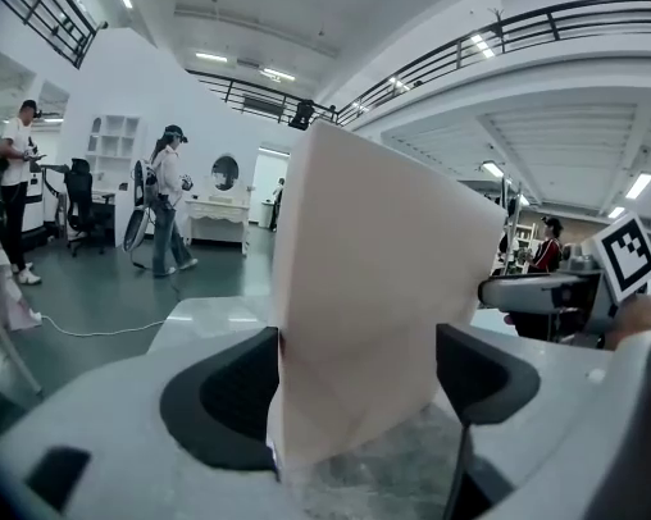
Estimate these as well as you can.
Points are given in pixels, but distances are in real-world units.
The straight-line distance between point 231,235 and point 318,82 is 719 centimeters.
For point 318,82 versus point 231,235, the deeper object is point 318,82.
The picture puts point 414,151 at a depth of 353 centimeters.
